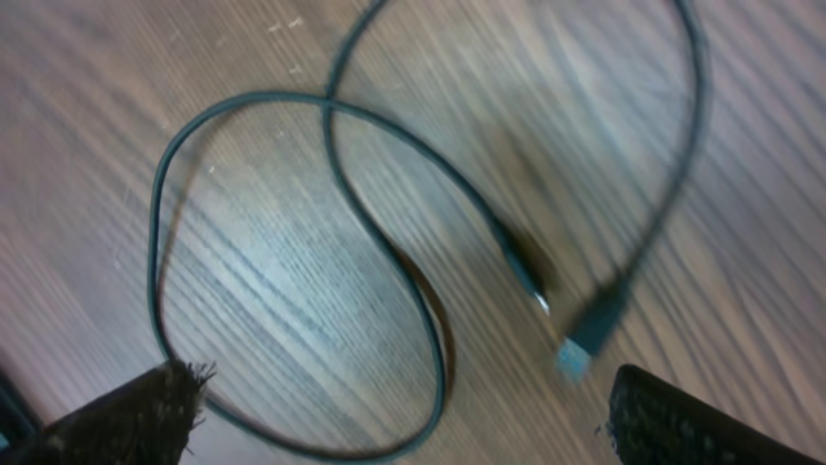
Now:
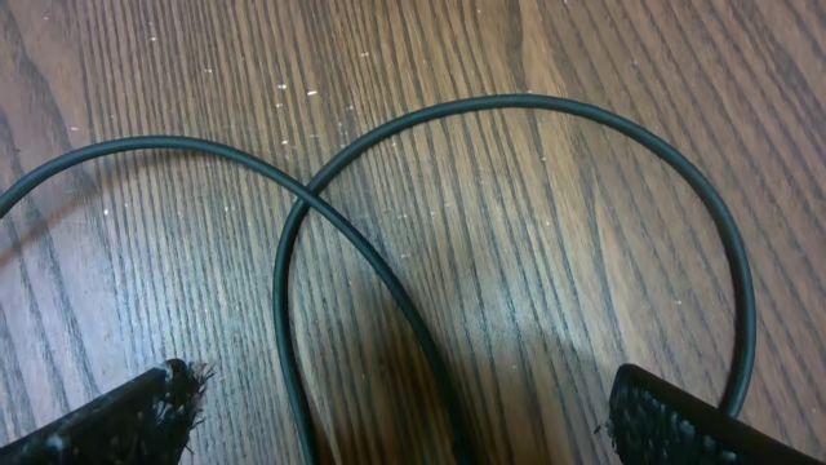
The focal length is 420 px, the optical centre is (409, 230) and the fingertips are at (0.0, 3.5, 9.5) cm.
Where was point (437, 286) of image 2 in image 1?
[442, 126]
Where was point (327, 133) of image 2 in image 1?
[322, 47]
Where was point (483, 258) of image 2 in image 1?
[469, 92]
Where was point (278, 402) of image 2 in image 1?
[369, 245]
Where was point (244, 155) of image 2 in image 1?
[272, 93]
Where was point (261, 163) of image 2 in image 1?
[285, 93]
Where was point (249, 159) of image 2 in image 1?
[276, 94]
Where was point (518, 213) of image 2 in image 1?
[486, 45]
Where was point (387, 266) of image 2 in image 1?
[400, 128]
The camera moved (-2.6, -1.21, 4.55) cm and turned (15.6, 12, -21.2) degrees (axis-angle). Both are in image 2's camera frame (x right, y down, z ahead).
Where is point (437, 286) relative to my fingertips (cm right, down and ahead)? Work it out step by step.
Same point in image 1: (442, 126)
Lens distortion: small
With the camera's turn undone = (442, 126) rotated by (-15.6, -12, 21.2) degrees = (369, 243)
Disparity in x = 369 - 437 = -68 px
Pixels from centre = 369 - 409 = -40 px
Depth = (focal length · move right - pixels from centre · move ahead) / disparity = (420 · (-2.6) - (-40) · 4.55) / (-68) = (-1092 - (-182)) / (-68) = -910 / (-68) = 13.4 cm
Right of the camera = (x - centre x) · depth / focal length = (437 - 409) · 13.4 / 420 = 0.9 cm
Down from the camera = (y - centre y) · depth / focal length = (286 - 230) · 13.4 / 420 = 1.8 cm
Offset = (right, down, depth) - fingertips = (0.9, 1.8, 13.4) - (0.0, 3.5, 9.5) = (0.9, -1.7, 3.9) cm
Would the fingertips close on that exact spot? no
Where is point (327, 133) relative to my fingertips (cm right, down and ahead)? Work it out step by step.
Same point in image 1: (322, 47)
Lens distortion: small
With the camera's turn undone = (322, 47) rotated by (-15.6, -12, 21.2) degrees = (289, 130)
Disparity in x = 289 - 327 = -38 px
Pixels from centre = 289 - 409 = -120 px
Depth = (focal length · move right - pixels from centre · move ahead) / disparity = (420 · (-2.6) - (-120) · 4.55) / (-38) = (-1092 - (-546)) / (-38) = -546 / (-38) = 14.4 cm
Right of the camera = (x - centre x) · depth / focal length = (327 - 409) · 14.4 / 420 = -2.8 cm
Down from the camera = (y - centre y) · depth / focal length = (133 - 230) · 14.4 / 420 = -3.3 cm
Offset = (right, down, depth) - fingertips = (-2.8, -3.3, 14.4) - (0.0, 3.5, 9.5) = (-2.8, -6.8, 4.9) cm
Would the fingertips close on that exact spot? no
